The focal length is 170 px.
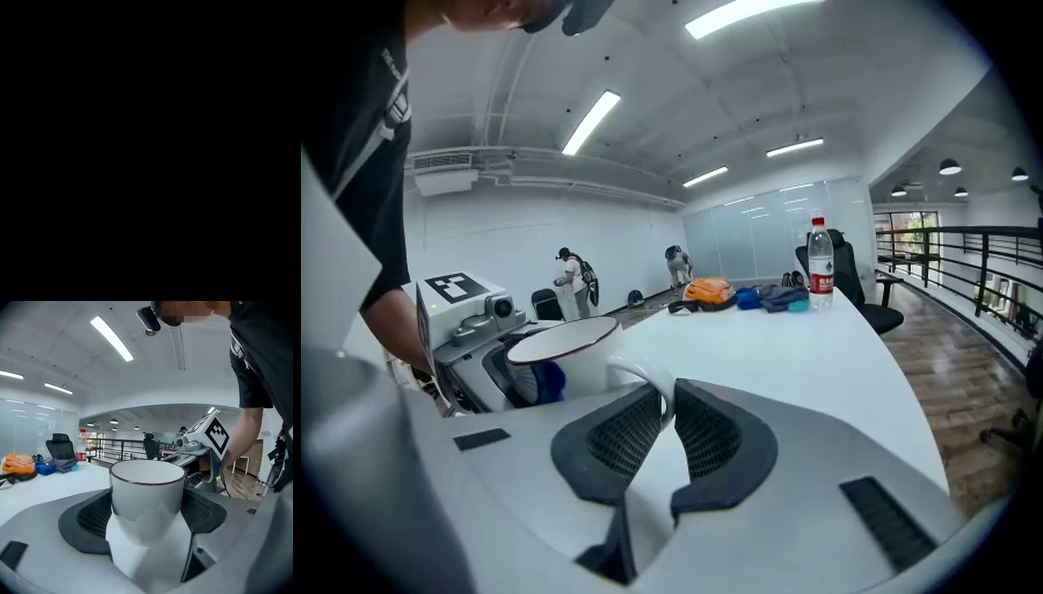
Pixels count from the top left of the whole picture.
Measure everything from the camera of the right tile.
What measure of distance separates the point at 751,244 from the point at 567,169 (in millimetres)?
4805

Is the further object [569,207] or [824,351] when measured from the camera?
[569,207]

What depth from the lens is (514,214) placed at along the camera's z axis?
244.8 cm

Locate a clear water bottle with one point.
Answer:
[821,266]

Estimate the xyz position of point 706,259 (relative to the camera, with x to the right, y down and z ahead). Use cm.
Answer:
(121.4, -105.7, 554.1)

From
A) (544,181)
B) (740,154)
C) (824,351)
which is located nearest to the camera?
(824,351)

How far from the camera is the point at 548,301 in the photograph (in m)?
2.836

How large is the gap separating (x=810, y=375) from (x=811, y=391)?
1.29 inches

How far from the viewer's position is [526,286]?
265.0 centimetres

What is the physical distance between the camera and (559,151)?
83.87 inches

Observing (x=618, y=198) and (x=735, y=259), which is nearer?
(x=618, y=198)

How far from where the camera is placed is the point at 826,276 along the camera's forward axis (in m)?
0.336

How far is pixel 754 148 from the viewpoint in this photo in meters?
3.597

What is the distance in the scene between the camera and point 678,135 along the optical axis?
10.501 ft

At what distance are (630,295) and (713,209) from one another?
11.665 ft

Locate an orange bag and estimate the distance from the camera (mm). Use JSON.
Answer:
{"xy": [710, 290], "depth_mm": 544}

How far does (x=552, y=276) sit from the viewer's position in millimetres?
3025

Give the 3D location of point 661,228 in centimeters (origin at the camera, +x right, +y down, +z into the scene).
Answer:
(-23.8, -203.1, 527.0)

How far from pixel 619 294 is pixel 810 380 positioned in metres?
4.230

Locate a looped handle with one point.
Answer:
(645, 377)
